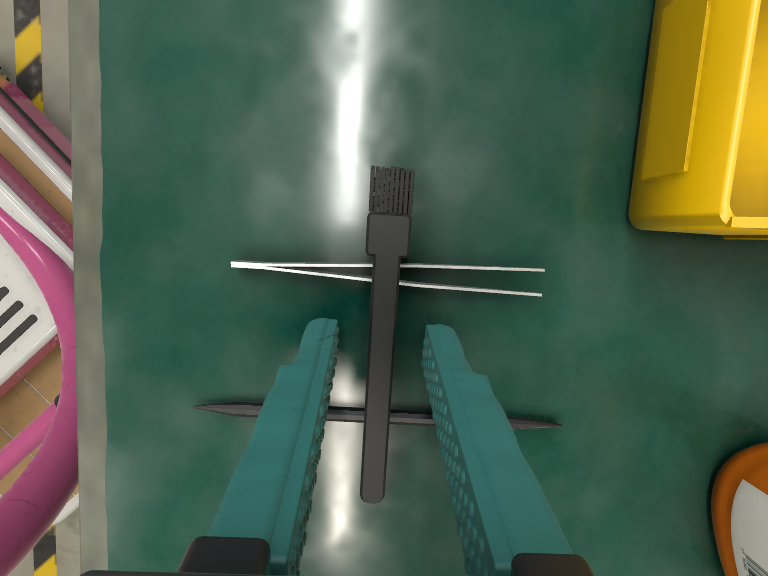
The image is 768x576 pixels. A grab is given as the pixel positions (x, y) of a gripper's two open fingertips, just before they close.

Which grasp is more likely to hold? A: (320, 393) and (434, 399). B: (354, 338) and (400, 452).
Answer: A

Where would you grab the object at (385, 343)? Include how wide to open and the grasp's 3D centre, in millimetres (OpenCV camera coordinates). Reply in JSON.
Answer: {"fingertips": [[339, 336], [421, 342]], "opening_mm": 33, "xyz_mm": [-1, 20, 172]}

